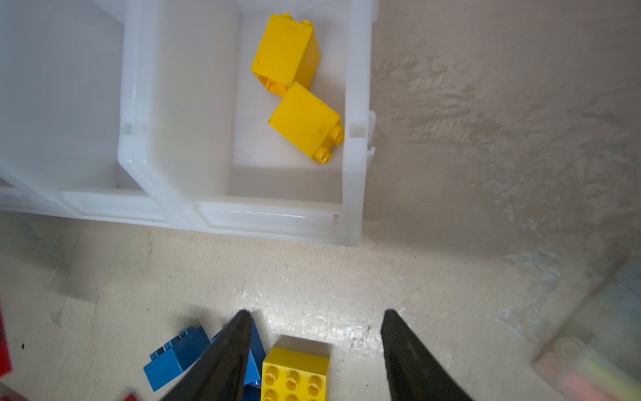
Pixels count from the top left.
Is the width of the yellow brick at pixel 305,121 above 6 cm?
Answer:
no
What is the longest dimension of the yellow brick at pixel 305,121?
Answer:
My estimate is 4.6 cm.
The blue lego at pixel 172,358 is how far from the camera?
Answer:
I'd say 17.1 cm.
